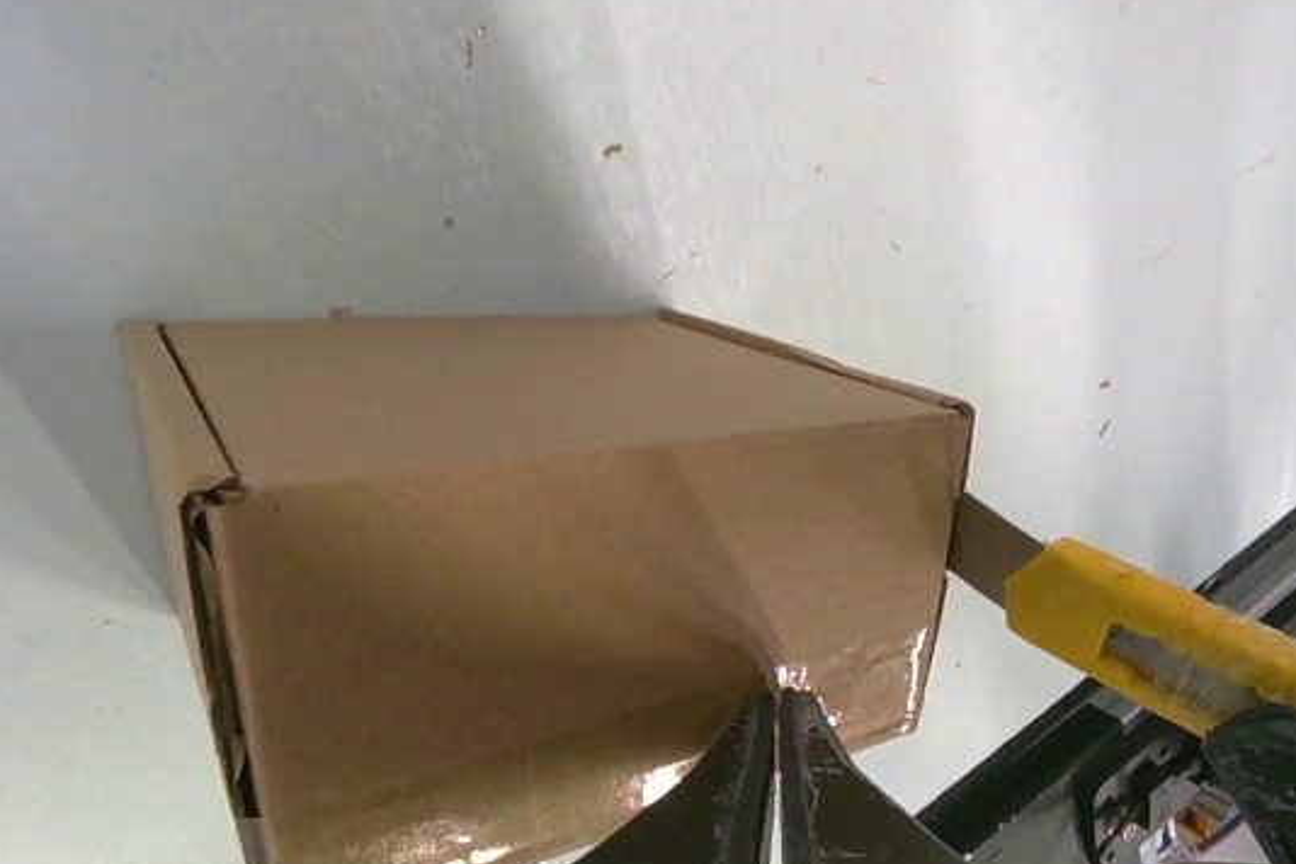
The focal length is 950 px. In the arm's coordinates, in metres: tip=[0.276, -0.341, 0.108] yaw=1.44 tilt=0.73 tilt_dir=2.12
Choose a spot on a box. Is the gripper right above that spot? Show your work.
Box: pixel (491, 559)
Where the gripper would land: (764, 689)
Error right in the picture ~ -0.041 m
Error up in the picture ~ 0.034 m
Picture right, in the arm's axes = (cos(yaw), sin(yaw)) = (cos(1.44), sin(1.44)) = (0.130, 0.991)
Picture up, in the arm's axes = (-sin(yaw), cos(yaw)) = (-0.991, 0.130)
Move = error right * picture right + error up * picture up = -0.041 * (0.130, 0.991) + 0.034 * (-0.991, 0.130) = (-0.039, -0.036) m
Goal = tip + move = (0.276, -0.341) + (-0.039, -0.036) = (0.237, -0.377) m
Distance to move = sqrt((-0.039)**2 + (-0.036)**2) = 0.053 m
Lined up (within 0.02 m)? 0.053 >= 0.02, so no
